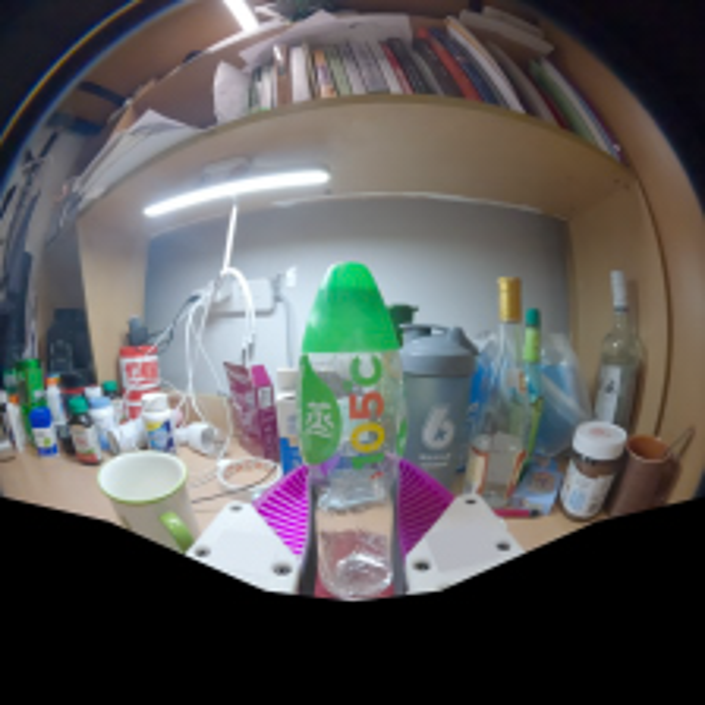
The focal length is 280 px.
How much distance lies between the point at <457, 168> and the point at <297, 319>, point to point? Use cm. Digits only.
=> 43.7
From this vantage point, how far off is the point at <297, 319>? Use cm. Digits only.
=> 59.1
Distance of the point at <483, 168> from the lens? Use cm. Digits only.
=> 29.2
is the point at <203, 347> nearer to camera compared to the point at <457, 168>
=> Nope.
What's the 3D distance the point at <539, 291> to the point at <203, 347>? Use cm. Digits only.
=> 81.9
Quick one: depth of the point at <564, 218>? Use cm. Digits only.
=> 38.1
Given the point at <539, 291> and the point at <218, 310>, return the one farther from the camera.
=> point at <218, 310>
